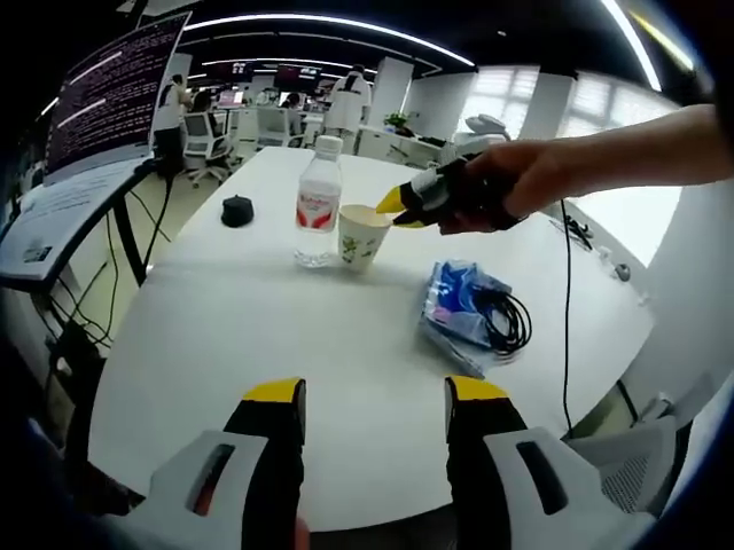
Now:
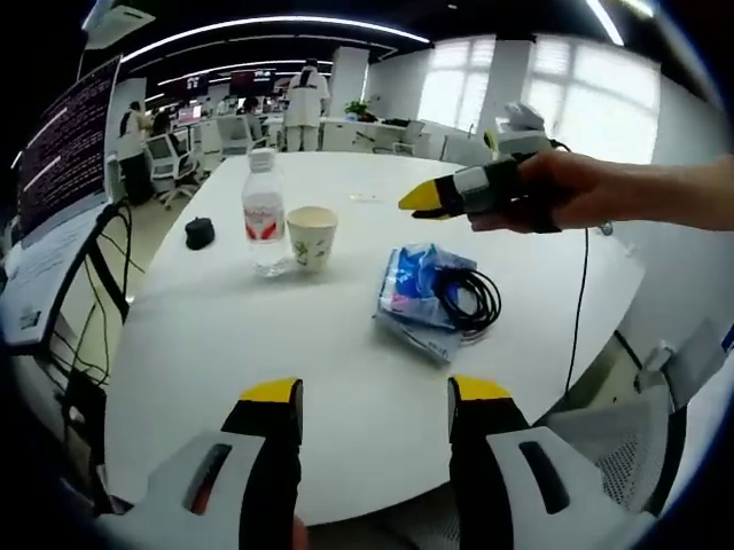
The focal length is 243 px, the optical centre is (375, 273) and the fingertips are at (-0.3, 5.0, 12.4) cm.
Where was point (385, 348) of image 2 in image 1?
[422, 358]
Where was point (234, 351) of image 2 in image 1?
[264, 337]
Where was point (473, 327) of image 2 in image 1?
[505, 348]
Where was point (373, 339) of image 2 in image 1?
[411, 347]
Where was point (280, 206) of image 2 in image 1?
[338, 197]
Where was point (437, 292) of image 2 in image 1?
[478, 310]
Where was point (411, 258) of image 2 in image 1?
[453, 273]
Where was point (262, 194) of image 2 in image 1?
[320, 182]
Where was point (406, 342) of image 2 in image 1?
[446, 353]
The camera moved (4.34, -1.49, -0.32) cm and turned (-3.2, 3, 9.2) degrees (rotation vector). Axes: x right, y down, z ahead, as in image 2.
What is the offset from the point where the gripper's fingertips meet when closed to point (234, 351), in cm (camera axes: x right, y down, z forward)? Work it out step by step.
In image 1: (264, 337)
Lens distortion: too large to triangulate
Estimated depth ≈ 23.2 cm
Right of the camera ≈ -15.9 cm
Down from the camera ≈ 8.8 cm
Offset = (right, down, depth) - fingertips = (-15.9, 8.8, 23.2) - (-0.3, 5.0, 12.4) = (-15.6, 3.8, 10.8) cm
Would closing now pinch that exact spot? no
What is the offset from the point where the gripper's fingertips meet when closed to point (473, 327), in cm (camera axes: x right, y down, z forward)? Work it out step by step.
In image 1: (505, 348)
Lens distortion: too large to triangulate
Estimated depth ≈ 29.1 cm
Right of the camera ≈ 12.7 cm
Down from the camera ≈ 6.9 cm
Offset = (right, down, depth) - fingertips = (12.7, 6.9, 29.1) - (-0.3, 5.0, 12.4) = (13.0, 1.9, 16.7) cm
Would closing now pinch that exact spot? no
